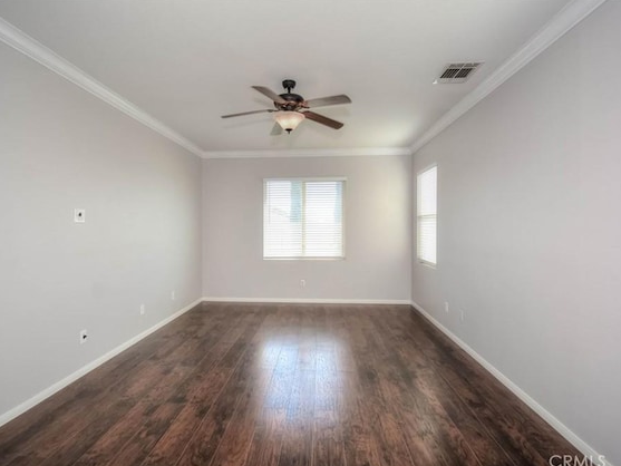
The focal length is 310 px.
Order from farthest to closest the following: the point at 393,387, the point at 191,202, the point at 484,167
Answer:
the point at 191,202 → the point at 484,167 → the point at 393,387

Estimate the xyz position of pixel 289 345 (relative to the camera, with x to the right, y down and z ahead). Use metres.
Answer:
(-0.25, 1.30, 3.55)

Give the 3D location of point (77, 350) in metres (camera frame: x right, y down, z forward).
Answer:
(-2.11, 1.06, 2.68)

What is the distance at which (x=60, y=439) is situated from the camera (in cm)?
190

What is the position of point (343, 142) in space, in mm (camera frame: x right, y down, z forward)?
(522, -1453, 4935)

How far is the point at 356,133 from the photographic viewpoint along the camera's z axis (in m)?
4.49

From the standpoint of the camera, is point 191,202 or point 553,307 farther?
point 191,202

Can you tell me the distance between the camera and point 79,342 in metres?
2.71

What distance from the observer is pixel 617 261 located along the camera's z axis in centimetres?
172

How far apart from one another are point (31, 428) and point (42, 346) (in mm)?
589

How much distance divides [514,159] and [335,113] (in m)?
1.92

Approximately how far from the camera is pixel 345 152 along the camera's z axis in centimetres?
542

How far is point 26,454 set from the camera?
1.77 metres

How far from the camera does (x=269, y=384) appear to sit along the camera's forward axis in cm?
264

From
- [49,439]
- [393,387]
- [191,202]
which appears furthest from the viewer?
[191,202]

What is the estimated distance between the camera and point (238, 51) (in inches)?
93.0

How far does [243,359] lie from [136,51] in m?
2.91

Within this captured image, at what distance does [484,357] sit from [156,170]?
4384mm

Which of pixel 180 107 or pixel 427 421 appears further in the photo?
pixel 180 107

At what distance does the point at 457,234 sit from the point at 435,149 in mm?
1379

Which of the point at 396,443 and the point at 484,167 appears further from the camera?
the point at 484,167

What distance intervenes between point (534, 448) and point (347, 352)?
172 centimetres

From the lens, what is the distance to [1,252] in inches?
79.4
